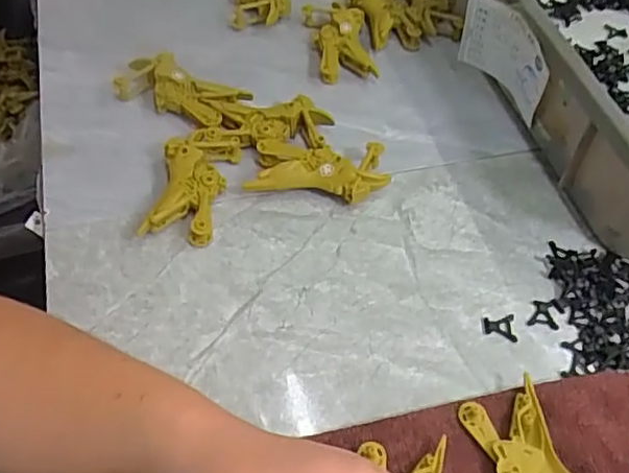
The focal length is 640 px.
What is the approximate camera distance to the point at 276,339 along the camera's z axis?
0.414m

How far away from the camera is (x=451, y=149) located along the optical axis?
530mm

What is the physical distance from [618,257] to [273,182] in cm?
25.9

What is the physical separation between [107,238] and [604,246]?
0.361 metres

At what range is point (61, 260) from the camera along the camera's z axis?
0.447 metres

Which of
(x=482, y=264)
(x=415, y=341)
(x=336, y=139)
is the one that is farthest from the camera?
(x=336, y=139)

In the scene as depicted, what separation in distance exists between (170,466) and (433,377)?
7.47 inches

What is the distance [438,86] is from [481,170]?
10.3cm

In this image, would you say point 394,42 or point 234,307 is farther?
point 394,42

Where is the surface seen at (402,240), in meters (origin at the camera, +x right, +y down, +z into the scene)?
(0.064, 0.003, 0.467)

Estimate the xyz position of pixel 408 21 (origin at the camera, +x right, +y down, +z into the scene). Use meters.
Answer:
(0.089, -0.202, 0.608)

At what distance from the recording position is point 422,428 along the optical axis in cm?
37.2

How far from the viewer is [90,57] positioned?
23.01 inches

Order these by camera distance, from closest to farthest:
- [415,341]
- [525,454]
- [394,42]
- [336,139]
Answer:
[525,454] < [415,341] < [336,139] < [394,42]

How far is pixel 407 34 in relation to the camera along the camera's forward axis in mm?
611

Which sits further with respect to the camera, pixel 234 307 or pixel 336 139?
pixel 336 139

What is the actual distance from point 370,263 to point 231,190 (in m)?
0.122

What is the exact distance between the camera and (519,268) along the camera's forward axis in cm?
45.9

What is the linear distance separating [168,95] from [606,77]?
390 mm

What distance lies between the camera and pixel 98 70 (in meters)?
0.569

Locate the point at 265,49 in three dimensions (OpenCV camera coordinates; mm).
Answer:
(-45, -174, 604)

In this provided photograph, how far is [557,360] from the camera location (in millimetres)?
411

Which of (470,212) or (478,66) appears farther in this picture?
(478,66)
